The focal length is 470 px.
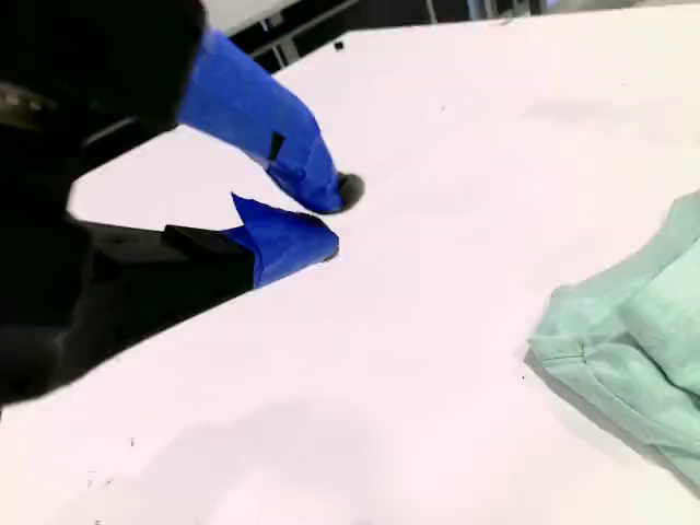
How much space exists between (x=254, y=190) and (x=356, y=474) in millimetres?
323

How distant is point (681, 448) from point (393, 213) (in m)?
0.213

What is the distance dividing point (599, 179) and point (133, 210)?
0.482 metres

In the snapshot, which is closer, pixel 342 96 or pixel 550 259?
pixel 550 259

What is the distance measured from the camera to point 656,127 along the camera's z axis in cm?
27.6

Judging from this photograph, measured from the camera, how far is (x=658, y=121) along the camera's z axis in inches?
10.98

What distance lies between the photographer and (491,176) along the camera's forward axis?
306 mm

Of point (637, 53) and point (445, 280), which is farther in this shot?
point (637, 53)

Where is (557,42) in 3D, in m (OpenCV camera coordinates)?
(0.167, -0.212, 0.439)

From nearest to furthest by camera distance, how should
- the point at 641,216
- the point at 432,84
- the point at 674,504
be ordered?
the point at 674,504, the point at 641,216, the point at 432,84

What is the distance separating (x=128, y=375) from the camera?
0.291 metres

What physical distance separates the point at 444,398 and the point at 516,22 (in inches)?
19.53

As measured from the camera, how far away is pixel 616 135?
28.6 centimetres

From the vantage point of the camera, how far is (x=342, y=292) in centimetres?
27.4

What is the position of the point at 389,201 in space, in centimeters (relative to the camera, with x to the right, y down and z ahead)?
(1.1, -4.0, 33.2)

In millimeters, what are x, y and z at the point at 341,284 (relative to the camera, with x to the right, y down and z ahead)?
(-20, 21, 280)

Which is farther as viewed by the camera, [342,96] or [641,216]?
[342,96]

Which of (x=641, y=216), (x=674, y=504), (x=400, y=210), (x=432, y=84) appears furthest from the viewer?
(x=432, y=84)

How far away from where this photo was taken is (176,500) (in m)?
0.211

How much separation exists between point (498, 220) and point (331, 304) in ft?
0.357

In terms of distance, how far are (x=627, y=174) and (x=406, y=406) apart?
0.177 m

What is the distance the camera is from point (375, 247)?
0.296m

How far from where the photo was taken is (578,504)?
148 millimetres
